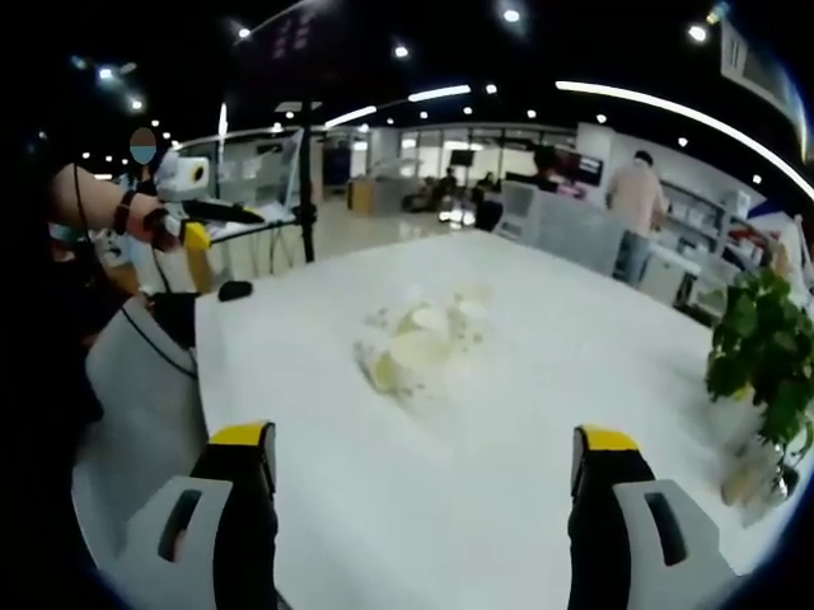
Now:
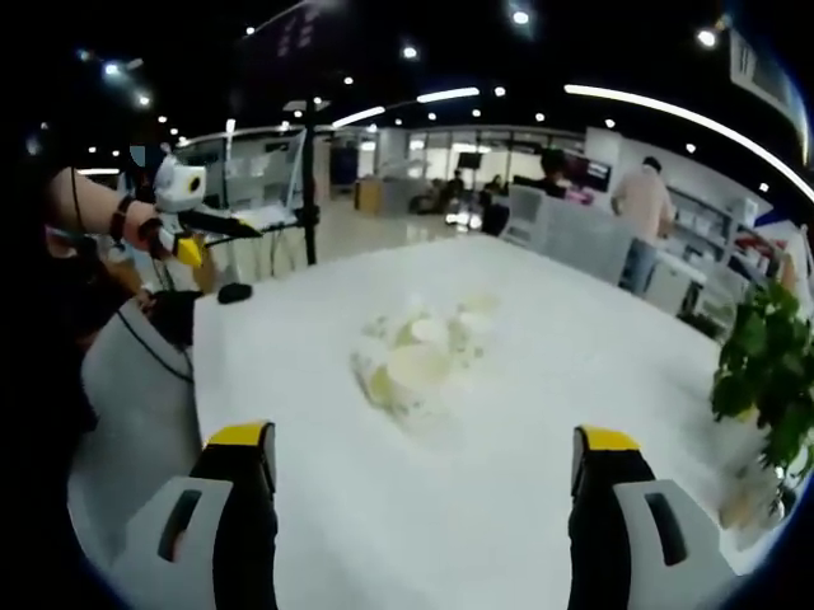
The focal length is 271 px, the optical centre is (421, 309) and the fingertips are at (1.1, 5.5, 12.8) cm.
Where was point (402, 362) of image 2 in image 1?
[405, 347]
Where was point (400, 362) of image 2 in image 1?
[403, 347]
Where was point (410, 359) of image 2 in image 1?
[412, 343]
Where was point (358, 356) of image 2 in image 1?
[360, 345]
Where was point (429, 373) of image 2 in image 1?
[431, 356]
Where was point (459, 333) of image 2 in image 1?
[459, 321]
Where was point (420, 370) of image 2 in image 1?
[423, 354]
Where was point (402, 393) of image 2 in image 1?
[406, 376]
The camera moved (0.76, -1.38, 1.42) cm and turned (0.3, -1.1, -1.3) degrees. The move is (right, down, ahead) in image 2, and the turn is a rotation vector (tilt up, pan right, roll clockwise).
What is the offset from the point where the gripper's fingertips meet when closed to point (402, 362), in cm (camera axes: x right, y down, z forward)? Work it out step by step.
Match in image 1: (405, 347)
Lens distortion: small
Corrected for the turn = (405, 347) rotated by (-0.3, 1.1, 1.3) degrees = (409, 348)
Parallax in y = 348 - 362 = -14 px
Pixels from centre = 348 - 309 = 39 px
Depth = (focal length × move down - pixels from centre × move ahead) / parallax = (271 × (-1.38) - 39 × 1.42) / (-14) = (-373.98 - 55.38) / (-14) = -429.36 / (-14) = 30.7 cm
Right of the camera = (x - centre x) × depth / focal length = (402 - 421) × 30.7 / 271 = -2.2 cm
Down from the camera = (y - centre y) × depth / focal length = (362 - 309) × 30.7 / 271 = 6.0 cm
Offset = (right, down, depth) - fingertips = (-2.2, 6.0, 30.7) - (1.1, 5.5, 12.8) = (-3.3, 0.5, 17.9) cm
Would the fingertips close on that exact spot? no
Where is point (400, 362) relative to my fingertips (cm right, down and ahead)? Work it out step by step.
Match in image 1: (403, 347)
Lens distortion: small
Corrected for the turn = (403, 347) rotated by (-0.3, 1.1, 1.3) degrees = (407, 348)
Parallax in y = 348 - 362 = -14 px
Pixels from centre = 348 - 309 = 39 px
Depth = (focal length × move down - pixels from centre × move ahead) / parallax = (271 × (-1.38) - 39 × 1.42) / (-14) = (-373.98 - 55.38) / (-14) = -429.36 / (-14) = 30.7 cm
Right of the camera = (x - centre x) × depth / focal length = (400 - 421) × 30.7 / 271 = -2.4 cm
Down from the camera = (y - centre y) × depth / focal length = (362 - 309) × 30.7 / 271 = 6.0 cm
Offset = (right, down, depth) - fingertips = (-2.4, 6.0, 30.7) - (1.1, 5.5, 12.8) = (-3.5, 0.5, 17.9) cm
Would the fingertips close on that exact spot? no
